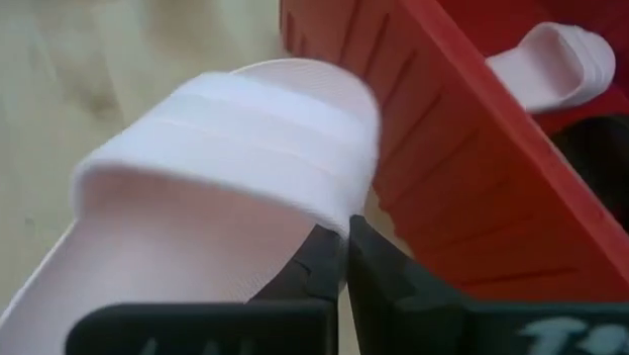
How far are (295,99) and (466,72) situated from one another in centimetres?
8.4

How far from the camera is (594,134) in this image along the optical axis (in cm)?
36.5

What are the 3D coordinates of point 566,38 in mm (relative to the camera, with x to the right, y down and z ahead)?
(300, -164, 386)

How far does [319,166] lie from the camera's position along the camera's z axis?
0.382 feet

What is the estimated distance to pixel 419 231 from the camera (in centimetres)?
28.1

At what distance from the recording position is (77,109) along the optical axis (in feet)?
1.051

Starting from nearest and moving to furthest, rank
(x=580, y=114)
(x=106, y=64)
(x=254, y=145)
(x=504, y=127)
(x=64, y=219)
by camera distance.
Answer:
(x=254, y=145) < (x=504, y=127) < (x=64, y=219) < (x=106, y=64) < (x=580, y=114)

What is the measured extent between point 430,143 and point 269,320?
0.200 m

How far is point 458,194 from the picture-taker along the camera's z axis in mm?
209

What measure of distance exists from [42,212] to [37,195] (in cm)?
1.7

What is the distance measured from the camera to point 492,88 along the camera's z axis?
6.01 inches

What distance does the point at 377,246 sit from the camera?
0.257 feet

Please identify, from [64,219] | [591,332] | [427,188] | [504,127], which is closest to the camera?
[591,332]

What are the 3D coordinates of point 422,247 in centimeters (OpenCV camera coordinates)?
(9.5, 6.1, 28.9)

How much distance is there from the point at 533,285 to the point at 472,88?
4.58 inches

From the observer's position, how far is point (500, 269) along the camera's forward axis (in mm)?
204

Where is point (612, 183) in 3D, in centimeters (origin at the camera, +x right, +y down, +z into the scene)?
(32.6, 0.7, 35.6)

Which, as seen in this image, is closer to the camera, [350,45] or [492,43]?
[350,45]

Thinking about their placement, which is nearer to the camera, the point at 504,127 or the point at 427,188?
the point at 504,127

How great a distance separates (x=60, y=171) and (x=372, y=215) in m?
0.293

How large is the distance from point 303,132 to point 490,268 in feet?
0.544

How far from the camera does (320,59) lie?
0.323m
